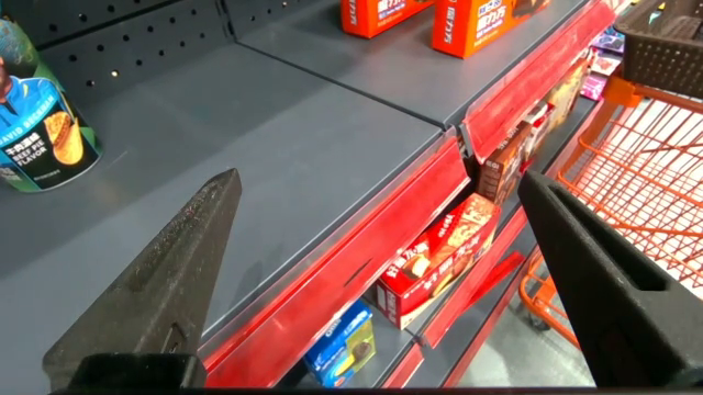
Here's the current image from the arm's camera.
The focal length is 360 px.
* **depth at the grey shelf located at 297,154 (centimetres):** 24.6
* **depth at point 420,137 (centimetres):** 24.6
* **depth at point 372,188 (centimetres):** 22.0
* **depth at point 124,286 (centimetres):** 7.9
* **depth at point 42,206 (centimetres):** 23.1
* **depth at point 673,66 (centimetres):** 45.8
